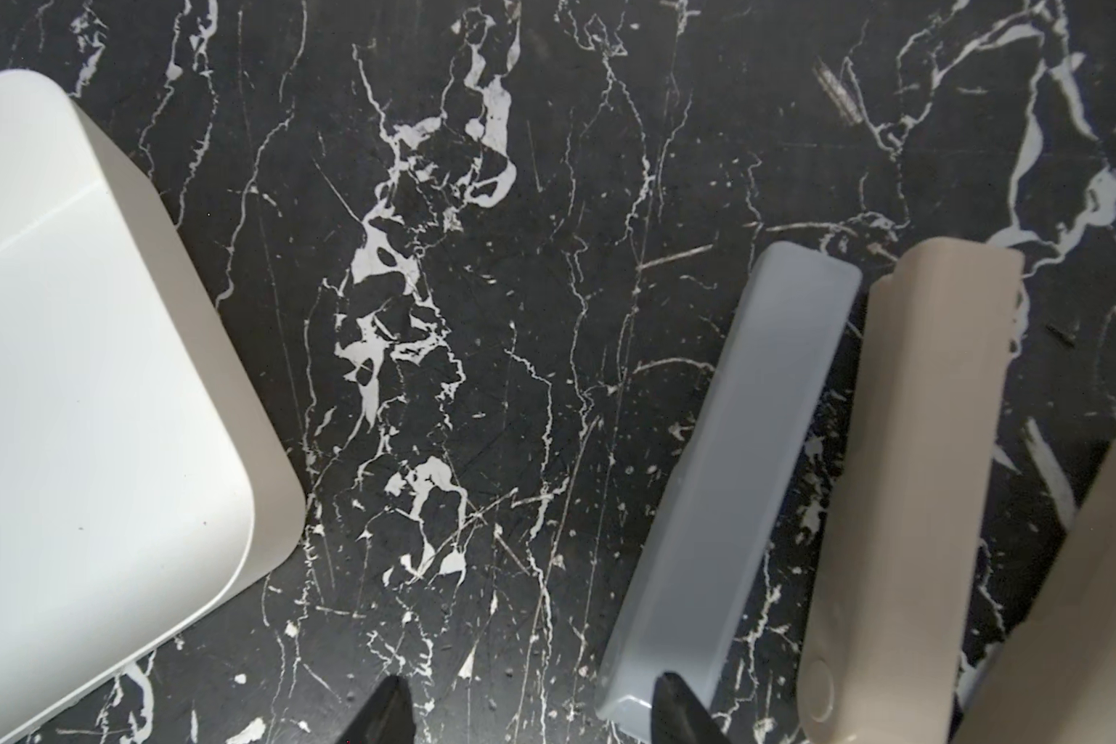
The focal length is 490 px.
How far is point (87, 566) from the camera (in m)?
0.184
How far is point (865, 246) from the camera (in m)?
0.175
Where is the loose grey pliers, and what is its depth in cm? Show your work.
Location: (731, 491)
Endpoints: (636, 738), (810, 249)
Size in pixels = sqrt((810 - 636)**2 + (738 - 249)**2) = 519 px
Real size ~ 13.9 cm
Distance from the camera = focal length * real size / size in pixels = 490 * 13.9 / 519 = 13.1 cm
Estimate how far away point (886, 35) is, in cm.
18.5
